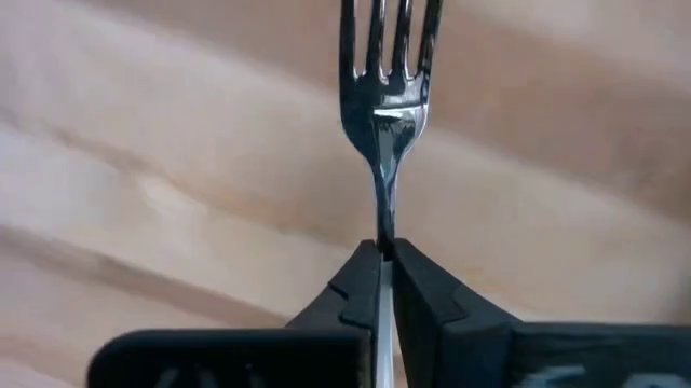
**Which object, the spot at x=305, y=291 or the tines seen at x=374, y=52, has more distance to the camera?**
spot at x=305, y=291

**The spot at x=319, y=268 vs the fork seen at x=385, y=95: is the first one farther from the camera? Reply YES or NO.**
YES

**What is the depth value of the spot at x=662, y=67, in centimetres? Leave out the unit.**
12.0

**What depth does the camera see the spot at x=411, y=222 at, in centimetres? Leave out the unit.**
13.4

**How far does the tines seen at x=374, y=52 sit from the fork seen at x=385, y=95, in centimetres? Leave out the unit.**
1.3

